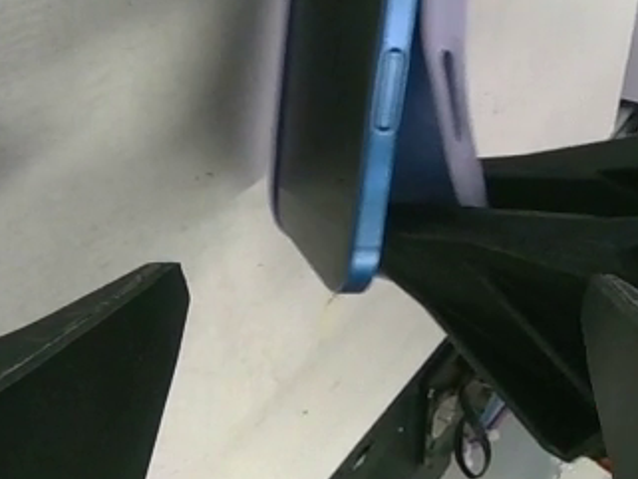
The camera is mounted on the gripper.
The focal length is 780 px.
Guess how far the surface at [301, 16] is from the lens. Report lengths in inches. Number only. 7.9
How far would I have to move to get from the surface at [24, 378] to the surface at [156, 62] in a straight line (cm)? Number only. 11.8
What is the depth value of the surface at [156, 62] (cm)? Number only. 19.7
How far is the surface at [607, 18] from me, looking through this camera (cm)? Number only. 51.9
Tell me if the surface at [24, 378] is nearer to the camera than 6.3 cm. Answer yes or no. no
